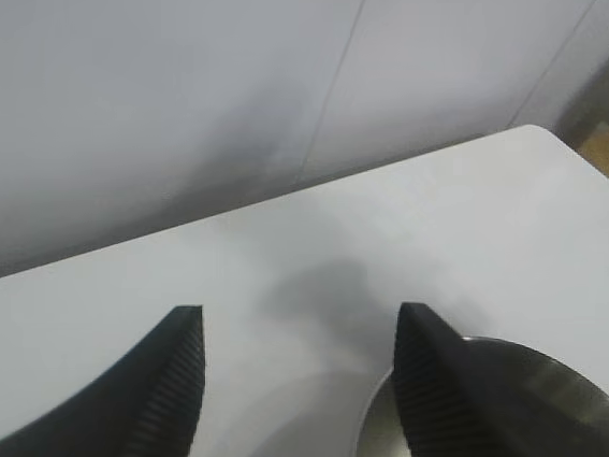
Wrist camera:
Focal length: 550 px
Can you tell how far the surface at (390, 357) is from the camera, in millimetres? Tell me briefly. The estimated depth of the surface at (390, 357) from the camera is 477 millimetres.
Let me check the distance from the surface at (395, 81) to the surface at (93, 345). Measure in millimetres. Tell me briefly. Measured in 3D, the distance from the surface at (395, 81) to the surface at (93, 345) is 429 millimetres.
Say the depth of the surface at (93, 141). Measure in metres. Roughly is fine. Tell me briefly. Looking through the camera, the surface at (93, 141) is about 0.47 metres away.
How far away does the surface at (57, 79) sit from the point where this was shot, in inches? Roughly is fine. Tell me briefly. The distance from the camera to the surface at (57, 79) is 16 inches.
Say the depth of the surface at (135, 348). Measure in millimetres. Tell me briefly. The surface at (135, 348) sits 99 millimetres from the camera.
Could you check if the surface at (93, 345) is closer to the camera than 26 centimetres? No
